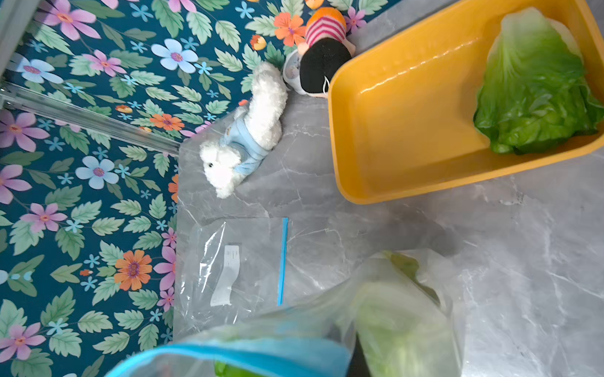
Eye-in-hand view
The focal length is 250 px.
[request] Camera-to-spot at (394, 219) range?
(A) 40.7 centimetres
(B) 66.4 centimetres
[reply] (A)
[request] Report the depth value at the yellow rectangular plastic tray at (406, 129).
(A) 41.8 centimetres
(B) 20.1 centimetres
[reply] (A)
[request] Need depth of the spot at (423, 94) from the camera.
(A) 12.9 centimetres
(B) 22.9 centimetres
(C) 72.4 centimetres
(D) 40.7 centimetres
[reply] (D)
[request] Tell me how far it is between the yellow rectangular plastic tray at (406, 129) and the spot at (394, 219).
(A) 6.3 centimetres
(B) 9.7 centimetres
(C) 23.0 centimetres
(D) 15.0 centimetres
[reply] (D)
[request] Range to the spot at (363, 29)?
(A) 79.4 centimetres
(B) 121.6 centimetres
(C) 51.9 centimetres
(D) 33.9 centimetres
[reply] (C)
